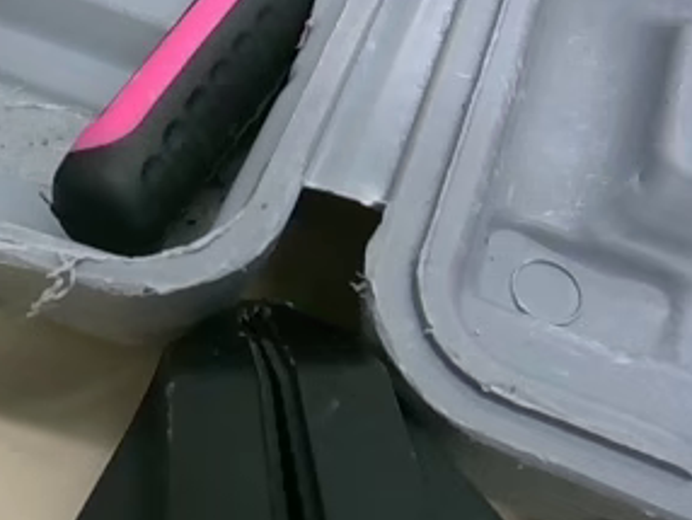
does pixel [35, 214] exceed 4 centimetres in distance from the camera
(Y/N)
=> Y.
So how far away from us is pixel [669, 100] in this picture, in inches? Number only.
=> 4.4
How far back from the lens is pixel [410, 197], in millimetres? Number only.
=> 89
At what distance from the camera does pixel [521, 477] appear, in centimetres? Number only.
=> 8.1
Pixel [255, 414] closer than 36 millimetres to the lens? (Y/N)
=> N.
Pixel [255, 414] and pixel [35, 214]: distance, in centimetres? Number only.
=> 3.9
